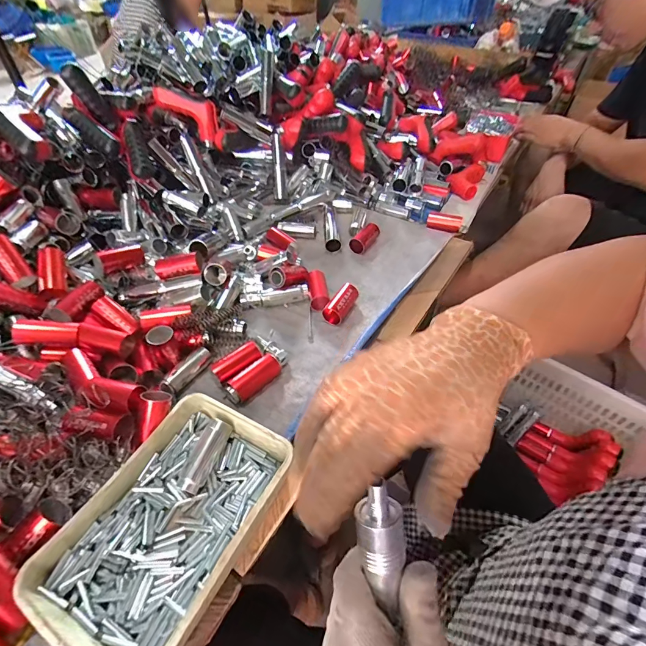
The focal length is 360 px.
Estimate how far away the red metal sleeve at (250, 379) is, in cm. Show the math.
Endpoints: (230, 397), (279, 361)
Real size ≈ 7.3 cm
Apparent size = √((279 - 230)² + (397 - 361)²) = 61 px
Distance = focal length × real size / apparent size = 360 × 7.3 / 61 = 43.1 cm
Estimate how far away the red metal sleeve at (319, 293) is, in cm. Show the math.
Endpoints: (315, 269), (321, 311)
Real size ≈ 6.4 cm
Apparent size = √((321 - 315)² + (311 - 269)²) = 42 px
Distance = focal length × real size / apparent size = 360 × 6.4 / 42 = 54.9 cm
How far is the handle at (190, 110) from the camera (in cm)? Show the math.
Endpoints: (152, 88), (215, 137)
Real size ≈ 15.3 cm
Apparent size = √((215 - 152)² + (137 - 88)²) = 80 px
Distance = focal length × real size / apparent size = 360 × 15.3 / 80 = 68.8 cm
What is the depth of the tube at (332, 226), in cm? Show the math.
Endpoints: (329, 206), (333, 252)
Real size ≈ 8.7 cm
Apparent size = √((333 - 329)² + (252 - 206)²) = 46 px
Distance = focal length × real size / apparent size = 360 × 8.7 / 46 = 68.1 cm
